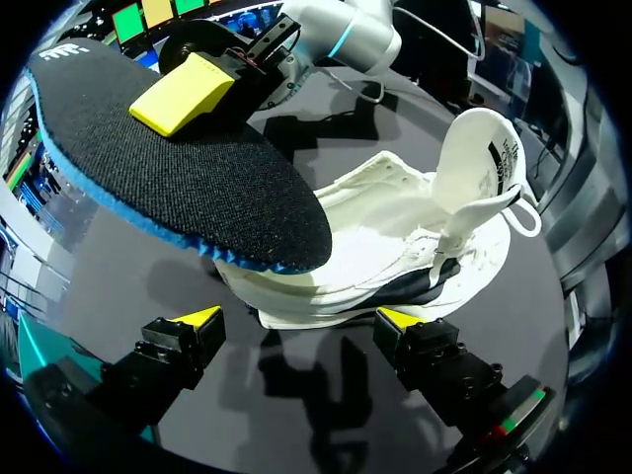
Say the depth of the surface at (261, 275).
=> About 112 mm.
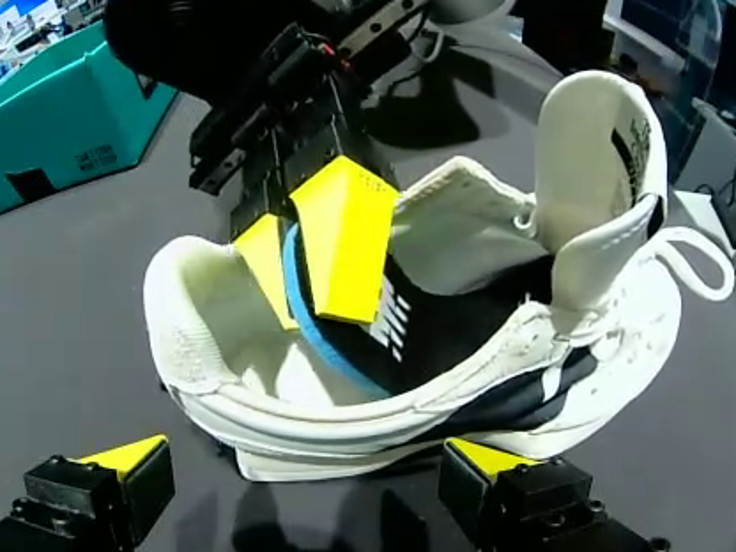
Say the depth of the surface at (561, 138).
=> About 101 mm.
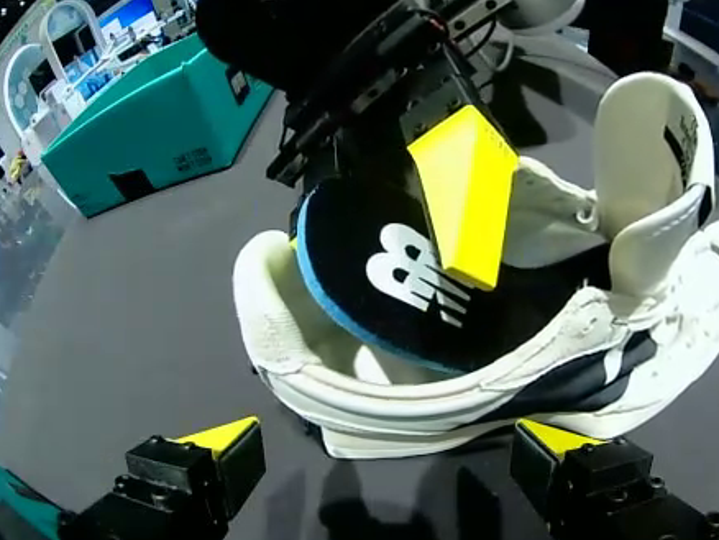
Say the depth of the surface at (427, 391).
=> About 107 mm.
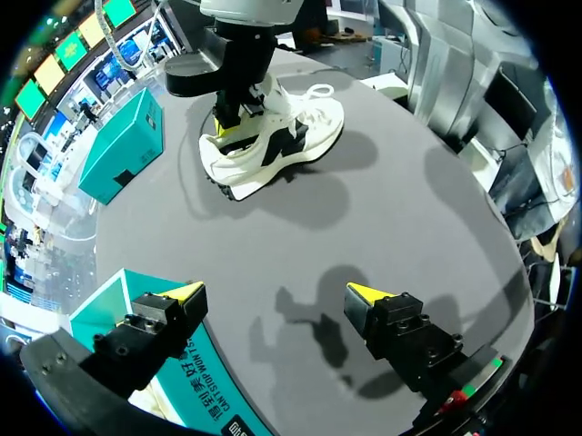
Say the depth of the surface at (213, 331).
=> About 255 mm.
